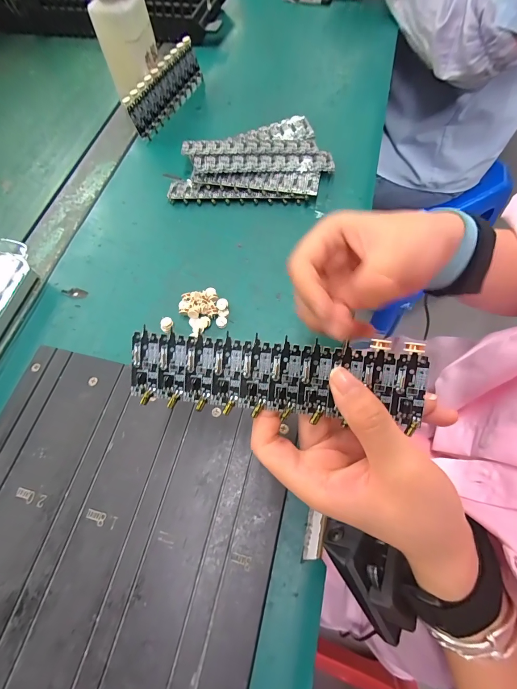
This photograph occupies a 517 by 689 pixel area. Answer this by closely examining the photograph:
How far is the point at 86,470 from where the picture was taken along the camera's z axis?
0.747 feet

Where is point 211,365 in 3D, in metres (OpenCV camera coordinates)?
(-0.026, 0.012, 0.173)

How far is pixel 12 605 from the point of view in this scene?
0.196 meters

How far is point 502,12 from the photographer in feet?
1.285

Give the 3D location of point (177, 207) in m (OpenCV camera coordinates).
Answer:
(-0.091, -0.154, 0.354)

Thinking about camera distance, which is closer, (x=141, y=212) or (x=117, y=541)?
(x=117, y=541)

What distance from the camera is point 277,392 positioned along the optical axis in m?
0.170

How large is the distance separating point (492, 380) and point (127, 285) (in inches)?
12.63

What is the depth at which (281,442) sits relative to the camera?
0.171m

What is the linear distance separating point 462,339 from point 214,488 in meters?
0.385

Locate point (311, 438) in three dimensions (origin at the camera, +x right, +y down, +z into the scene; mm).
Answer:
(29, 52, 175)

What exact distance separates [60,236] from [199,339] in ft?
0.883

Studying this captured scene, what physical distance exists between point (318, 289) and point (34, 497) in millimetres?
240

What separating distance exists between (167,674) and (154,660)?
0.010 m

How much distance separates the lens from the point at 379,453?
145 millimetres

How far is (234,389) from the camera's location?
0.173 metres

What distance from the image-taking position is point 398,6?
468 mm

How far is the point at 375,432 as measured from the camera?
143 millimetres

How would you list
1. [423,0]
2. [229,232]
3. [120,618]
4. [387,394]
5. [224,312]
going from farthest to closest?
1. [423,0]
2. [229,232]
3. [224,312]
4. [120,618]
5. [387,394]

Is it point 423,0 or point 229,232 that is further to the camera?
point 423,0

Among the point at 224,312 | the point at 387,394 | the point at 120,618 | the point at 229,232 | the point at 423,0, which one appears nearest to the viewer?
the point at 387,394
